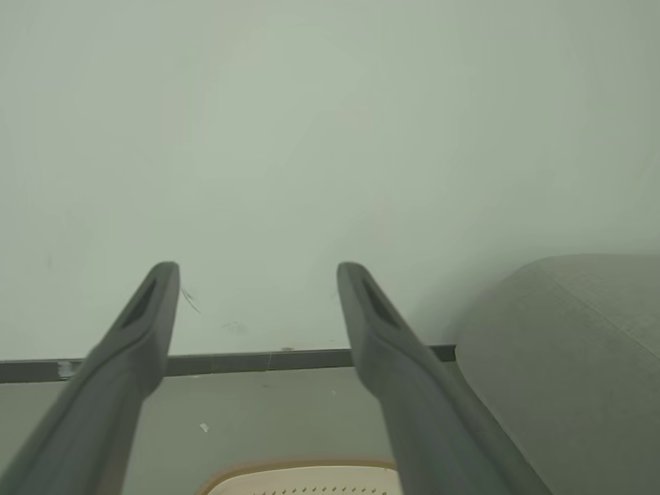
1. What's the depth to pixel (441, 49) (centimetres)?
52.9
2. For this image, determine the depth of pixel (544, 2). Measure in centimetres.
53.5
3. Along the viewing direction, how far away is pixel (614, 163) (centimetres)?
73.1
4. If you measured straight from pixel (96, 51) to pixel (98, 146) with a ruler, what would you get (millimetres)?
113
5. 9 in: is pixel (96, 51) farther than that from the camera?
Yes.
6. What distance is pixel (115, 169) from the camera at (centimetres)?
47.8
